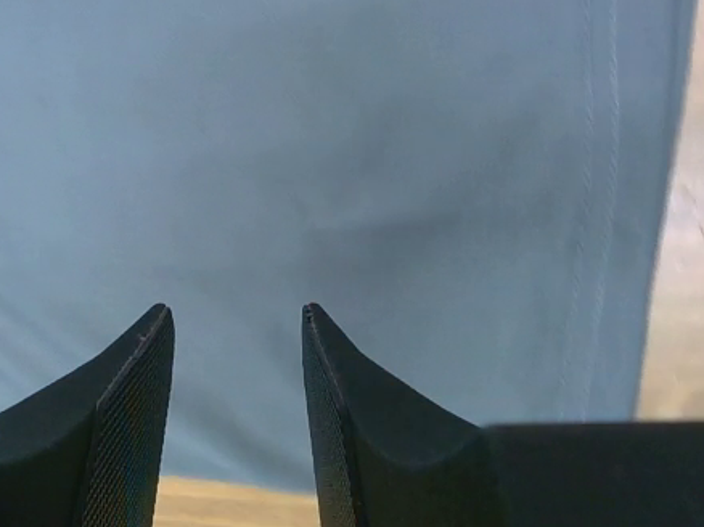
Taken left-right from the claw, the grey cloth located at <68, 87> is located 2.3 inches left.
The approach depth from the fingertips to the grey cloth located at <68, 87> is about 3.7 inches.
